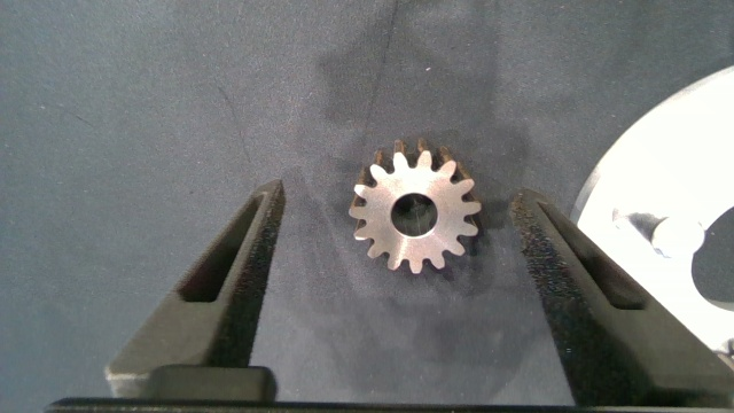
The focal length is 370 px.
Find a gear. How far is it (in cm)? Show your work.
Position in the image: (414, 204)
Opposite edges: (372, 239), (464, 168)
Span in the image = √((464 - 372)² + (239 - 168)²) = 116 px
Physical span ≈ 3.8 cm
Depth = focal length · physical span / span in the image = 370 · 3.8 / 116 = 12.1 cm
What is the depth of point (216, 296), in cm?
8.5
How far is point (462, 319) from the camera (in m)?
0.160
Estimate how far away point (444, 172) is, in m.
0.114
